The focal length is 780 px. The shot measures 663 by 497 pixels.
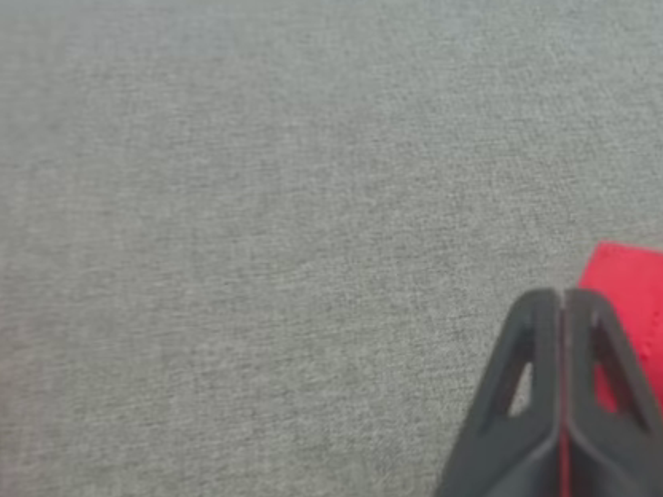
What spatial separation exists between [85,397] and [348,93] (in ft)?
0.41

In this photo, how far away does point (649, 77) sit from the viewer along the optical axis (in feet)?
0.86

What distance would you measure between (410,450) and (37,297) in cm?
10.8

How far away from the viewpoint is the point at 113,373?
0.21 meters

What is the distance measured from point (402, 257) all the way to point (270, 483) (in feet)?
0.23

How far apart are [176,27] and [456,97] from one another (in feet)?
0.37

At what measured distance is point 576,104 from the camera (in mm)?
257

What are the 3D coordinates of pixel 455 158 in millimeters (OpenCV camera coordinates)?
(38, -28, 246)

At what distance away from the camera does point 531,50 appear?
282 mm

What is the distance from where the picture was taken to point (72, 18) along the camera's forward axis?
0.33m

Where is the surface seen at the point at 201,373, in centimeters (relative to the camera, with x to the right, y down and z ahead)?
(-3.0, 3.1, 20.8)

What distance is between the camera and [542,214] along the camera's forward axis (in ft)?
0.74

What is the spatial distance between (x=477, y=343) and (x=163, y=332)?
79 mm

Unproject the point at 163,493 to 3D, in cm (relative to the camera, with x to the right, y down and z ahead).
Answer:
(-3.5, 5.4, 19.0)

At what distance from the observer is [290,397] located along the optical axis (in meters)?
0.20

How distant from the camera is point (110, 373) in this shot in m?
0.21

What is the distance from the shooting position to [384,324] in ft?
0.68
